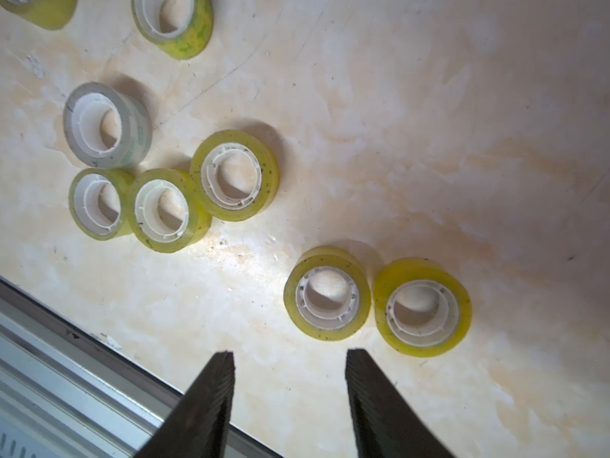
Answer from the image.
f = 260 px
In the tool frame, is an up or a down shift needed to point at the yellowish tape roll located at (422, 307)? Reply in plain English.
In the gripper frame, the vertical direction toward the yellowish tape roll located at (422, 307) is down.
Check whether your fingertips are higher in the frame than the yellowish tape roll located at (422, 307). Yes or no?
No.
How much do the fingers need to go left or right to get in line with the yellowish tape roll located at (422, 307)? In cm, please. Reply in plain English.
8.2 cm to the right to line up with the yellowish tape roll located at (422, 307).
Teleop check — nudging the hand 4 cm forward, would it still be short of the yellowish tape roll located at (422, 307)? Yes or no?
yes
